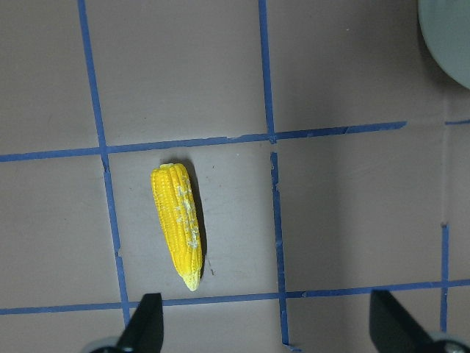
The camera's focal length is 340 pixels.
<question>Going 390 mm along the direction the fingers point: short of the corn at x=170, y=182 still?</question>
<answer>no</answer>
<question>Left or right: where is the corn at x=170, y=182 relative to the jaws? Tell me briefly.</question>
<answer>Left, judging by the image.</answer>
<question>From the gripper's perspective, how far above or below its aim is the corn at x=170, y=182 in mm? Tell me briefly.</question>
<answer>22 mm up relative to the gripper axis.</answer>
